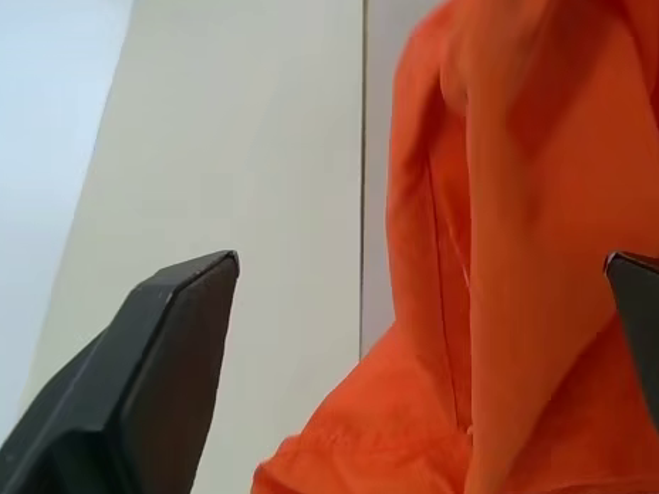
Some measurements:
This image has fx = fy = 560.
### What is the direct line distance between the point at (x=186, y=337) and the point at (x=333, y=237), in m? A rough figure will do.
0.25 m

### Of the two, the point at (x=333, y=237) and the point at (x=127, y=369), which one is farther back?
the point at (x=333, y=237)

### Which would the camera see as farther away: the point at (x=311, y=480) or the point at (x=146, y=398)?
the point at (x=311, y=480)

